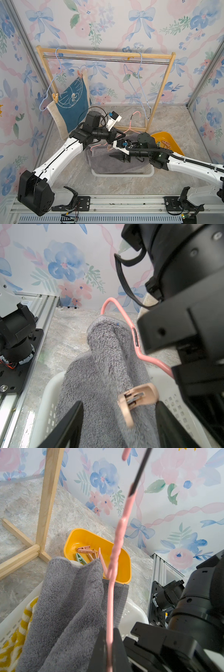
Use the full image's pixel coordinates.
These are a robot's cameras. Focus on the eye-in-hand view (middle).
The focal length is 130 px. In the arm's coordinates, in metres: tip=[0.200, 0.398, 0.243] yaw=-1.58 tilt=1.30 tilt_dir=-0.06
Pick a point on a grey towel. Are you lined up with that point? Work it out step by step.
Grey towel: at (104, 360)
Spot straight below the gripper: (103, 440)
Offset right in the image ≈ -0.016 m
Offset up in the image ≈ 0.044 m
Image right, in the arm's axes = (cos(yaw), sin(yaw)) = (cos(-1.58), sin(-1.58)) = (-0.009, -1.000)
Image up, in the arm's axes = (-sin(yaw), cos(yaw)) = (1.000, -0.009)
Move = offset right × image right + offset up × image up = -0.016 × (-0.009, -1.000) + 0.044 × (1.000, -0.009) = (0.044, 0.016) m
New position = tip + move = (0.200, 0.398) + (0.044, 0.016) = (0.244, 0.414) m
Distance to move = √(0.044² + 0.016²) = 0.047 m
Lined up (within 0.02 m)? 0.047 ≥ 0.02, so no
